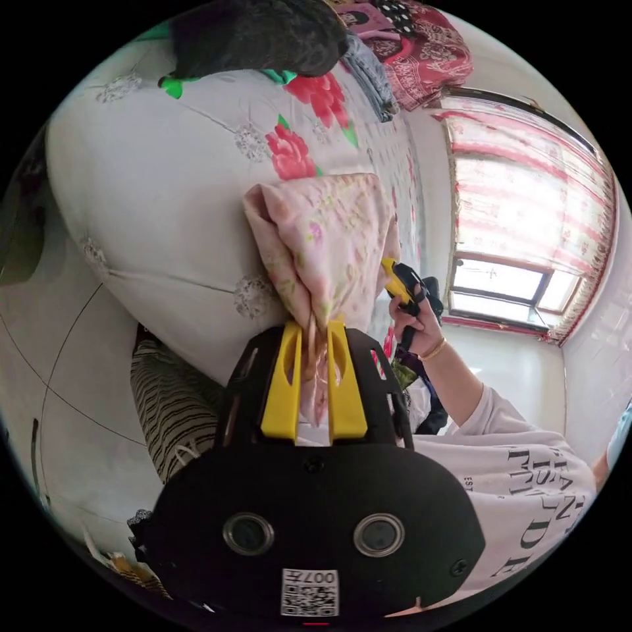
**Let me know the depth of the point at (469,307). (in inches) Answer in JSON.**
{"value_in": 82.7}

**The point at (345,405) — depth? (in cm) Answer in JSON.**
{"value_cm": 6.9}

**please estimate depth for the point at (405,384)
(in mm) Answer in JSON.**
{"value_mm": 779}

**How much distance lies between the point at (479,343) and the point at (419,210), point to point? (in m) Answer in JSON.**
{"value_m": 2.002}

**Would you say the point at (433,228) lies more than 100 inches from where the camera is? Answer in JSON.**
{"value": false}

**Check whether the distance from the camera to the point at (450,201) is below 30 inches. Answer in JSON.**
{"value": false}

